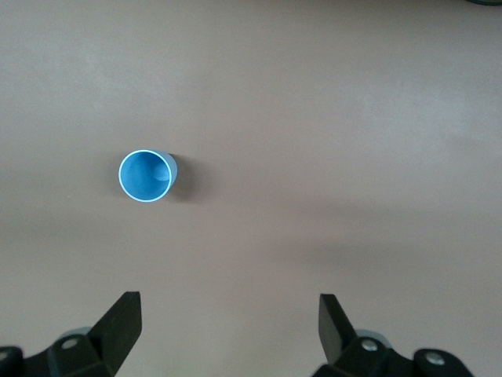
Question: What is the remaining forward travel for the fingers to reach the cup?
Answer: Still 37.4 centimetres.

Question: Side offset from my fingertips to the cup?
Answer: From here, 17.2 centimetres to the left.

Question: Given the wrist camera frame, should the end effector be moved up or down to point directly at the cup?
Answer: In the picture, up.

